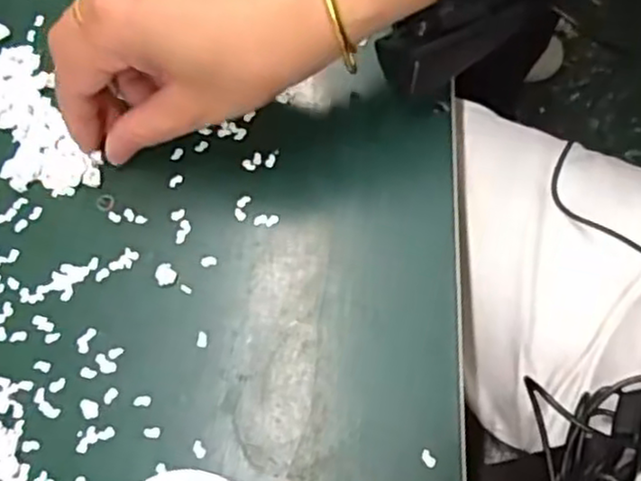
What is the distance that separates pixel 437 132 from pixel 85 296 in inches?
7.48

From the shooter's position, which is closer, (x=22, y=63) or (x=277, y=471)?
(x=277, y=471)

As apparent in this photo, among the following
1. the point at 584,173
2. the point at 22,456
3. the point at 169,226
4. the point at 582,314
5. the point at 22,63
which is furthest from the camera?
the point at 584,173

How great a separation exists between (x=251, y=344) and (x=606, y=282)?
0.228m

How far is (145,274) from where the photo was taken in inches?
12.90

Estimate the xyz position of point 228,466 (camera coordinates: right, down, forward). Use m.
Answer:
(-0.038, 0.094, 0.295)

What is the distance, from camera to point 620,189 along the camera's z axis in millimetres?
465

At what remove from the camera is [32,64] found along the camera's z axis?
37.0 centimetres

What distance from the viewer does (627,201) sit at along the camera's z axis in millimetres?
455

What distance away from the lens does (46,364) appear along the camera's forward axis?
31.4 cm

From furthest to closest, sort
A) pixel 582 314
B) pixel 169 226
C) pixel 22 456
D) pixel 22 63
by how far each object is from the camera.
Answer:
pixel 582 314
pixel 22 63
pixel 169 226
pixel 22 456

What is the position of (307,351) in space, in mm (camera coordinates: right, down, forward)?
(-6, 49, 312)

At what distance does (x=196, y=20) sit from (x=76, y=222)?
0.128 m

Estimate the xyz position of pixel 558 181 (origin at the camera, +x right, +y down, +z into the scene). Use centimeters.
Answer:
(15.4, -3.8, 45.6)

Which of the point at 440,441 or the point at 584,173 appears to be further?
the point at 584,173

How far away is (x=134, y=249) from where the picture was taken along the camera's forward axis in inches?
13.11

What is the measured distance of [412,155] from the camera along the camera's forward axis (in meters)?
0.351

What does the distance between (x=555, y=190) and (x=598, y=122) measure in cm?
81.9

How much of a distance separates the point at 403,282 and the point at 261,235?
0.070 metres

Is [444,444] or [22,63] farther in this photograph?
[22,63]

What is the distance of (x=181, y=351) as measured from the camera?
31.4 cm

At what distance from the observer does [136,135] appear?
1.046ft

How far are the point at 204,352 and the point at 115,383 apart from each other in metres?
0.041
